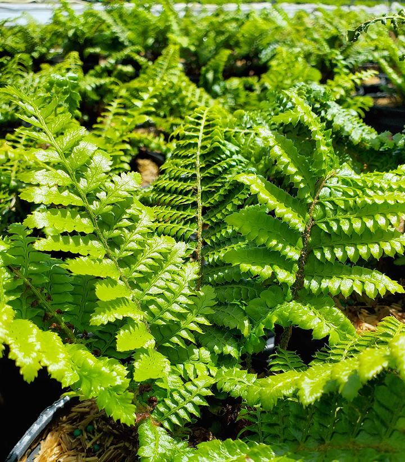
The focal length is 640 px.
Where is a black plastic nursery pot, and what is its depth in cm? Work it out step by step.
Location: (76, 435)
Endpoints: (17, 442), (135, 434)
Apparent size = sqrt((135 - 17)^2 + (442 - 434)^2) = 118 px
Real size ≈ 9.9 cm
Depth = focal length * real size / apparent size = 640 * 9.9 / 118 = 53.7 cm
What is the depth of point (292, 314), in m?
0.537
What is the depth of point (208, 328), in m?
0.578
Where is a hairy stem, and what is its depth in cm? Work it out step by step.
Location: (199, 203)
Endpoints: (199, 290), (207, 109)
Apparent size = sqrt((207 - 199)^2 + (290 - 109)^2) = 181 px
Real size ≈ 17.3 cm
Depth = focal length * real size / apparent size = 640 * 17.3 / 181 = 61.2 cm
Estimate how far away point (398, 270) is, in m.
0.718
